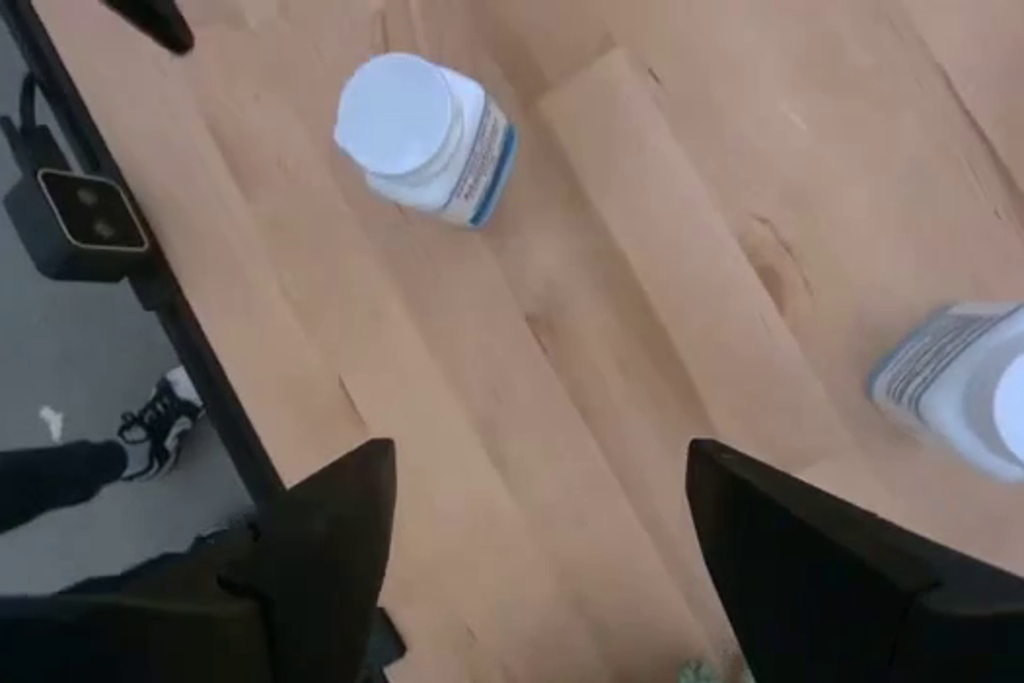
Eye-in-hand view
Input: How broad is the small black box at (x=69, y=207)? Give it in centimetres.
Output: 5.4 centimetres.
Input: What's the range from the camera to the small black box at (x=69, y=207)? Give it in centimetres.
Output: 29.0 centimetres.
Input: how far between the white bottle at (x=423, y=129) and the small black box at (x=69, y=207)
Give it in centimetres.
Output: 19.4 centimetres.
